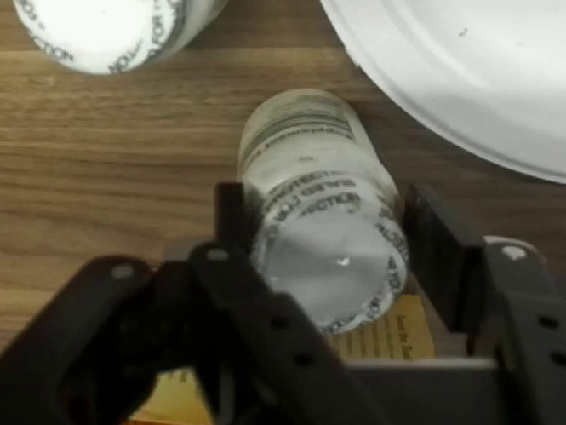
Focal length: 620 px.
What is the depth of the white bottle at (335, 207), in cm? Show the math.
Physical span ≈ 3.7 cm
Edge pixels: (257, 222), (396, 196)
Span in the image = √((396 - 257)² + (222 - 196)²) = 141 px
Distance = focal length · physical span / span in the image = 620 · 3.7 / 141 = 16.3 cm
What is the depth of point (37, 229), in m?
0.263
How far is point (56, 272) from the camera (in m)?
0.268
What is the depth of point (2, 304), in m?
0.279
